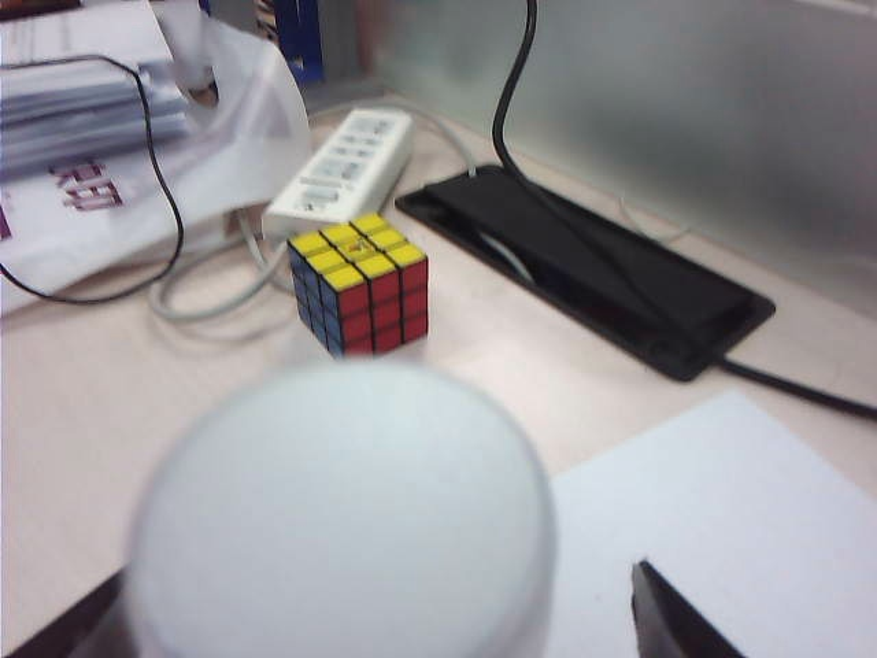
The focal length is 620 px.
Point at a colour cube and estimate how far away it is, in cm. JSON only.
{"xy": [361, 274], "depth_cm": 32.4}
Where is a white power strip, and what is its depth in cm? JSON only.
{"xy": [346, 184], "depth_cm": 42.9}
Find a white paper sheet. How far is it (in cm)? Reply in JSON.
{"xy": [744, 520], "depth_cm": 28.4}
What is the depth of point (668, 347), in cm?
36.4
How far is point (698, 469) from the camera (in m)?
0.305
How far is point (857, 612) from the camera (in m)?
0.252
